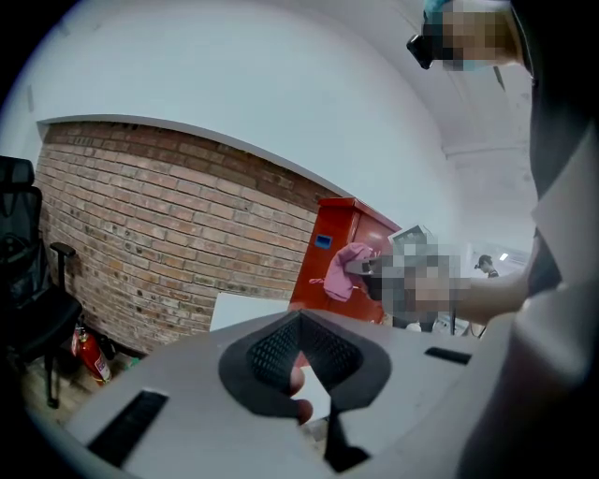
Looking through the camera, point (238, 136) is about 44.8 cm away.
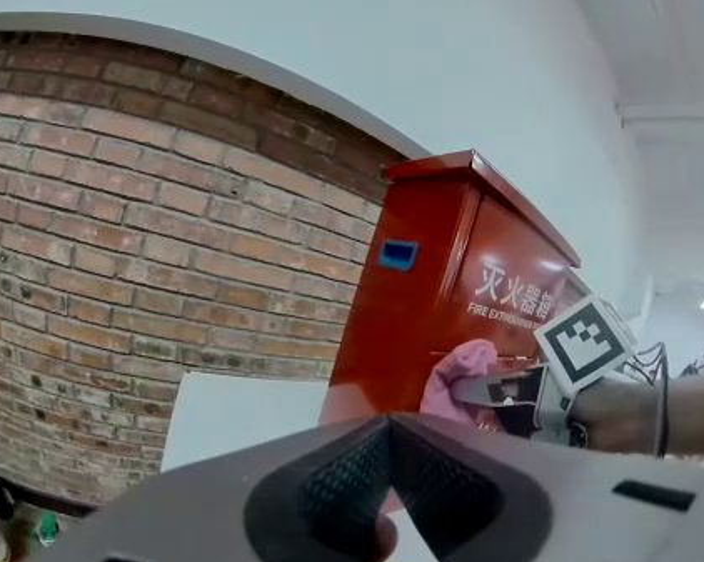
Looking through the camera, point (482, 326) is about 29.4 cm away.
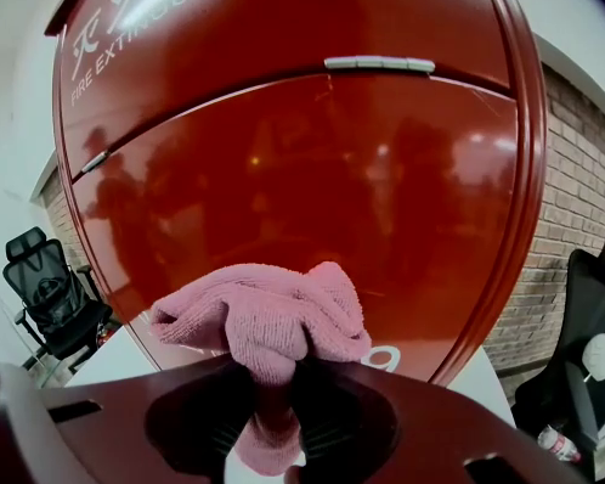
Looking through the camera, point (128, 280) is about 10.5 cm away.
